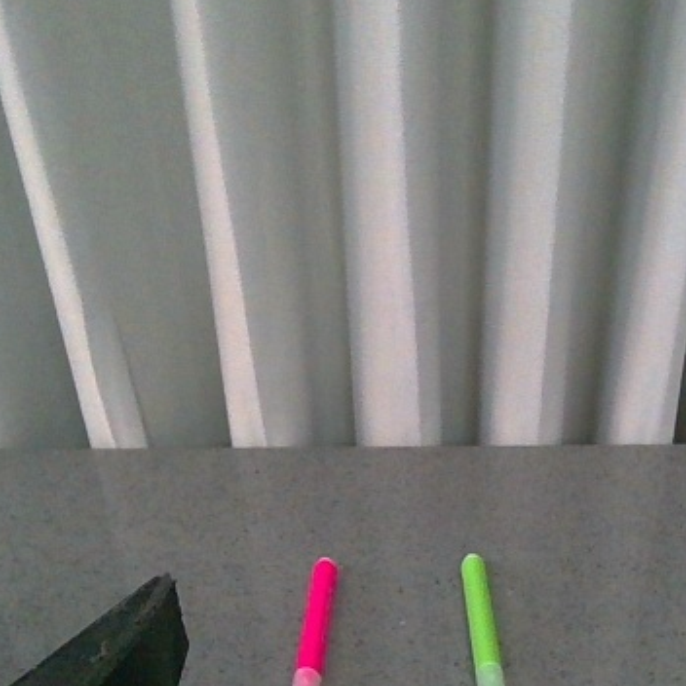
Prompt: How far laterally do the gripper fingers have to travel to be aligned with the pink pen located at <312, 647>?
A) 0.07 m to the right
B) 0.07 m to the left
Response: B) 0.07 m to the left

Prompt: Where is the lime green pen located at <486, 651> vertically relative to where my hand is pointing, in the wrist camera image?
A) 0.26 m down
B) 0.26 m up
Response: A) 0.26 m down

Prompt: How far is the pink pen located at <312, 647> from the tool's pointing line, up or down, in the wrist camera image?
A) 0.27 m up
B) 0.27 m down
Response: B) 0.27 m down

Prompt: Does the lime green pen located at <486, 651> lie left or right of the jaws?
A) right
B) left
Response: A) right

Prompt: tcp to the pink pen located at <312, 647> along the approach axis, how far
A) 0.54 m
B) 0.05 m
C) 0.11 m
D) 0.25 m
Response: D) 0.25 m

